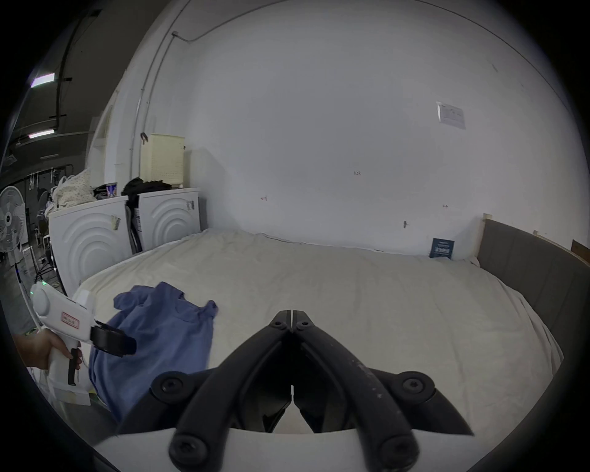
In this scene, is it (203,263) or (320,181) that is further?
(320,181)

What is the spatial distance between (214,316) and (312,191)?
3.023ft

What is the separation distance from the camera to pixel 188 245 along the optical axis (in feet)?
2.951

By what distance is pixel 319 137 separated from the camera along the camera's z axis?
1.001 meters

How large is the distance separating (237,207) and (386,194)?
1085 mm

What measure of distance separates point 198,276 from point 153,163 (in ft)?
3.722

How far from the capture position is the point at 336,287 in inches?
22.83

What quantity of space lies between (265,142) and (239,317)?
3.762ft

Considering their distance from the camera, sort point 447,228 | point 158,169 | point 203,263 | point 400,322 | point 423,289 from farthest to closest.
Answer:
point 158,169 > point 447,228 > point 203,263 > point 423,289 > point 400,322

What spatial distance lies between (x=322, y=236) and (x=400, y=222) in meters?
0.516

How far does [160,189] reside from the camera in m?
0.977

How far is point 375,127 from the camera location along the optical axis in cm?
86.5

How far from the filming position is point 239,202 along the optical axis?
1.317 m

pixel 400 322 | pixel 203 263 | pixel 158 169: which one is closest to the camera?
pixel 400 322

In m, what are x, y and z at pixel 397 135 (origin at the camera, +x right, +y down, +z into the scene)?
(0.623, -0.613, 0.830)

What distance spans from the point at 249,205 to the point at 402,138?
1.157 meters

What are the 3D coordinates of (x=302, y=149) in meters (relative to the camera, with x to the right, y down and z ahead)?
(0.049, -0.575, 1.058)

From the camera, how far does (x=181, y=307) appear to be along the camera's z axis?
0.402 meters

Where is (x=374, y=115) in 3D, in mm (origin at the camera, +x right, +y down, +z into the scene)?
(495, -752, 843)

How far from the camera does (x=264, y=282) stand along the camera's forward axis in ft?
1.957

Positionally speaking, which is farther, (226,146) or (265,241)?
(226,146)

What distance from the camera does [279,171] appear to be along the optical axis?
3.763 feet
